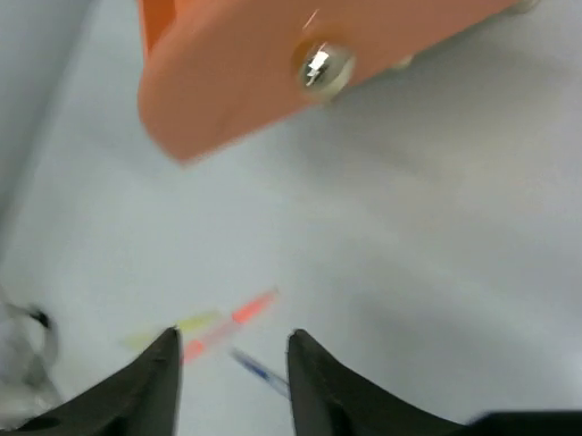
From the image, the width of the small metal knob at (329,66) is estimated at 0.02 metres.
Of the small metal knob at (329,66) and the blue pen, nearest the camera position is the small metal knob.
